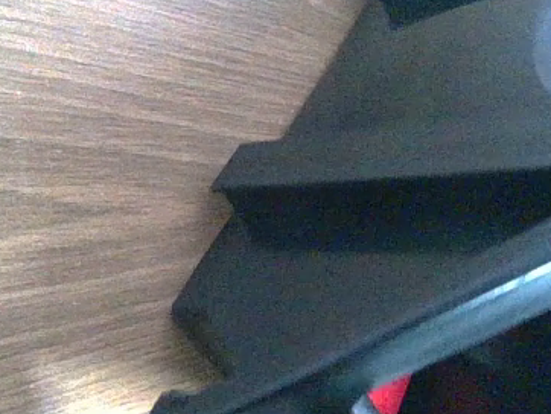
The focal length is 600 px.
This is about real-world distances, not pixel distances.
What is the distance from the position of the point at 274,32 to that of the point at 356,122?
33 millimetres

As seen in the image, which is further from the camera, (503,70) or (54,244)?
(503,70)

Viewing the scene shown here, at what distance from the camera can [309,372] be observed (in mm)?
84

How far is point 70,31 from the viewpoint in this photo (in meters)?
0.104

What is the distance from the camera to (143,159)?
0.116 meters

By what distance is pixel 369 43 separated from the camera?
6.40 inches

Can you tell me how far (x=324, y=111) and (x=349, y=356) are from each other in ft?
0.258

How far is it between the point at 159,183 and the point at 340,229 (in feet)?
0.121

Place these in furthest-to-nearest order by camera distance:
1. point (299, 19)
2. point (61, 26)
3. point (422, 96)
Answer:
point (299, 19), point (422, 96), point (61, 26)

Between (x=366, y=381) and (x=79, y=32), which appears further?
(x=79, y=32)

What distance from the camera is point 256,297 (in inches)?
4.28

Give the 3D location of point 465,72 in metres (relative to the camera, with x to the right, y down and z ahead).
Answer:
(0.039, -0.028, 0.129)

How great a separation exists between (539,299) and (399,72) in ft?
0.248

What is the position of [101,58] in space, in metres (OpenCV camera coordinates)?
(-0.032, -0.027, 0.109)

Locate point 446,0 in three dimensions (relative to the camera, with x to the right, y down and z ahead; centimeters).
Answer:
(4.2, -5.1, 15.7)

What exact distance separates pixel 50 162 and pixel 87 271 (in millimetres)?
20

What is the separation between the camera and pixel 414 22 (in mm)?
158

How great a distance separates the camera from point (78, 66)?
10.5 cm

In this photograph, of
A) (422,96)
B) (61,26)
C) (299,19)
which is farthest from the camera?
(299,19)

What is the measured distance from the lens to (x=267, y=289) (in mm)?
109

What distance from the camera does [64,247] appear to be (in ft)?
0.332

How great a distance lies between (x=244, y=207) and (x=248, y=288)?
24 millimetres

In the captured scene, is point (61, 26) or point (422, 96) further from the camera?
point (422, 96)
